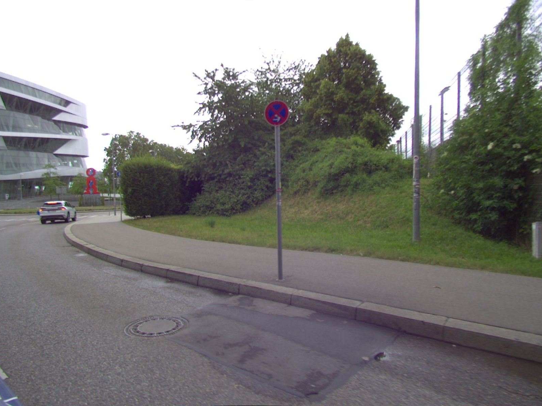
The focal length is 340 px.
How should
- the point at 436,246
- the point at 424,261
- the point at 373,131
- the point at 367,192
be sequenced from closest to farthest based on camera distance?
the point at 424,261, the point at 436,246, the point at 367,192, the point at 373,131

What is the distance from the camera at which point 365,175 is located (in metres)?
16.0

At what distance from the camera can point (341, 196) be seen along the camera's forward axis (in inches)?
646

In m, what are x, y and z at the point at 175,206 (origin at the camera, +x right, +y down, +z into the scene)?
(-7.30, 0.30, 25.51)

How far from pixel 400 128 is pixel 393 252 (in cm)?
2240

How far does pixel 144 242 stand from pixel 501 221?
10.5 metres

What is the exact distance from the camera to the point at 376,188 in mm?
14832

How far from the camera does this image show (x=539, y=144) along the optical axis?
309 inches

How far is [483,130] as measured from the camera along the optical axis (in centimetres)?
956

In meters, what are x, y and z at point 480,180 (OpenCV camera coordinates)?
(5.58, -0.58, 9.40)

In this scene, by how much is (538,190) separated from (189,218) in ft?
59.4

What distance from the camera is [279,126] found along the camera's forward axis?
18.4 ft

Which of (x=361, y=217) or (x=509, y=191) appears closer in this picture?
(x=509, y=191)

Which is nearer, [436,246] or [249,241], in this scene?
[436,246]

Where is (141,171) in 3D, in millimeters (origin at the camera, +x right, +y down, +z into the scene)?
(-8365, -2009, 21267)

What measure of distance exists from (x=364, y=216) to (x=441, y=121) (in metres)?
6.92

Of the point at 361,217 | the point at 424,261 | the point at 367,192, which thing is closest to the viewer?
the point at 424,261

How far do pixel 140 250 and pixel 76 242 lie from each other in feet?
14.9

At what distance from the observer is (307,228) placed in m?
14.6

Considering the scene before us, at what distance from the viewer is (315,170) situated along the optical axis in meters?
19.4

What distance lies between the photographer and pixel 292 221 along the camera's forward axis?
16.5 meters

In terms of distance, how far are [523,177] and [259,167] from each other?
15.7 metres

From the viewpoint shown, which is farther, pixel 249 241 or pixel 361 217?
pixel 361 217
